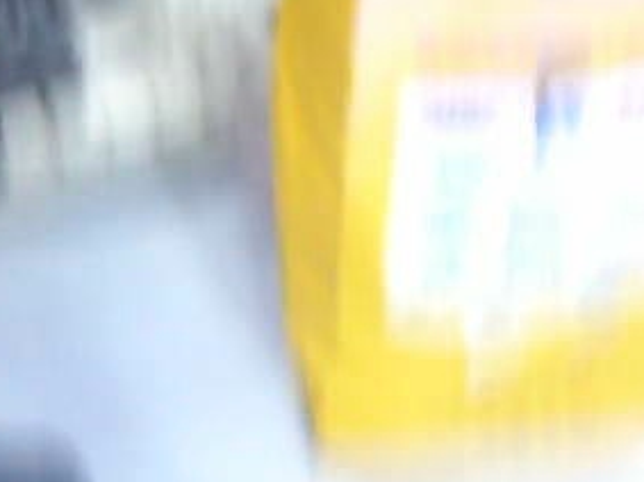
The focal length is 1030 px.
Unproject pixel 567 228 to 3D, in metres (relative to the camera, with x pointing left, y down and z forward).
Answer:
(-0.075, -0.004, 0.312)

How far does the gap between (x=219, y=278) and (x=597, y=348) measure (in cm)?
17.1

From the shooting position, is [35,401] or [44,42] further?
[44,42]

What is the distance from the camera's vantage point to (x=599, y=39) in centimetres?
25.4

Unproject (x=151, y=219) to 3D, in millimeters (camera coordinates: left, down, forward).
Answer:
(78, -10, 483)

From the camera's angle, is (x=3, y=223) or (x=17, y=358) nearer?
(x=17, y=358)

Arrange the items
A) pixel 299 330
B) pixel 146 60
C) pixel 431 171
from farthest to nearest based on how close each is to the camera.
pixel 146 60 > pixel 299 330 > pixel 431 171

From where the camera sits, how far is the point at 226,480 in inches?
15.68

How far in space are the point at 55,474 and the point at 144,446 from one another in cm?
4.2

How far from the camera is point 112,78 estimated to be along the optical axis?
0.491 metres

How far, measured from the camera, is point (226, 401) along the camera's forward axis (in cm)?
42.1

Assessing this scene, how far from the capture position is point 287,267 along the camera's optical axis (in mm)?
364

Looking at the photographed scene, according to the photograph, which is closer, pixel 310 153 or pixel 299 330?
pixel 310 153

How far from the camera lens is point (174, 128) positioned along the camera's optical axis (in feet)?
1.628

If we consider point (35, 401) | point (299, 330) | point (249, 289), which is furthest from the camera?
point (249, 289)

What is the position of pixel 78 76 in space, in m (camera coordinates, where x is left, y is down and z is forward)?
(0.113, -0.077, 0.488)

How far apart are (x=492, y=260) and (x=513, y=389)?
9.1 centimetres

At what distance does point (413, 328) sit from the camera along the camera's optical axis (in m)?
0.345

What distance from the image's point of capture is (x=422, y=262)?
12.43 inches

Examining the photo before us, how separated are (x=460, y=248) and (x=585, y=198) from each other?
0.040 m

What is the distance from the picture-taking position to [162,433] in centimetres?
41.0

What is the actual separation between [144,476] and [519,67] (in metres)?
0.224

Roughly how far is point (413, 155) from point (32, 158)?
9.60 inches
